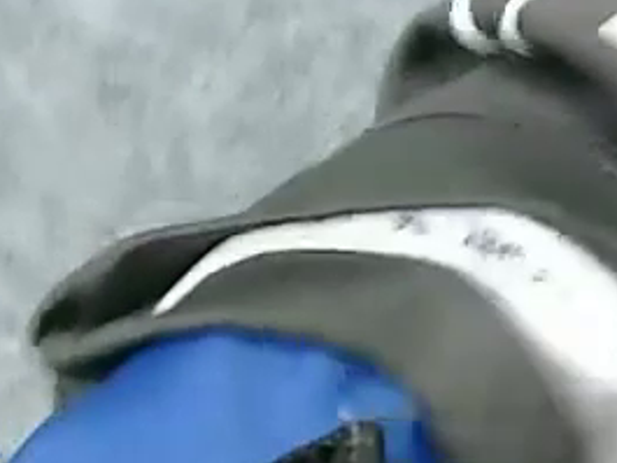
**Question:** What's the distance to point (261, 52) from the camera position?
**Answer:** Approximately 19.2 cm.

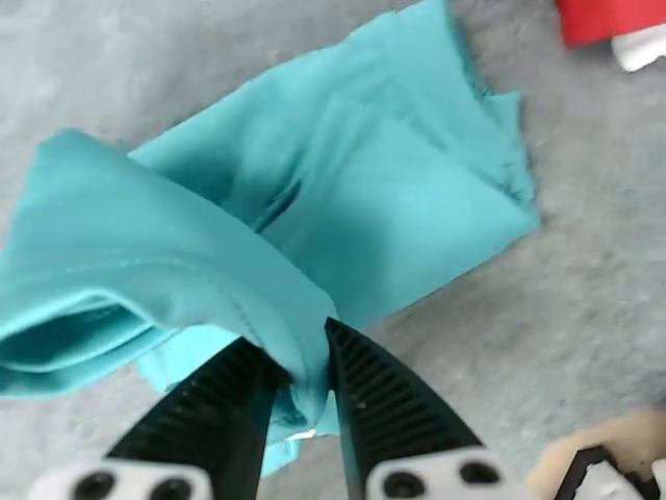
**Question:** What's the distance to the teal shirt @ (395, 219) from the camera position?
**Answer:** Approximately 19.9 cm.

